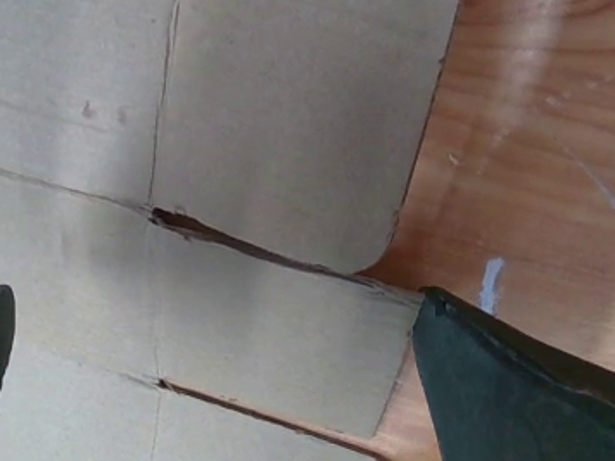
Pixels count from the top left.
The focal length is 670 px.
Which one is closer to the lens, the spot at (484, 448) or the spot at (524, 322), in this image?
the spot at (484, 448)

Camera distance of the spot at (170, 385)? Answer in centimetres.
~18.7 centimeters

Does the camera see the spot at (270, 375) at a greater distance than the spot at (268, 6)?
yes

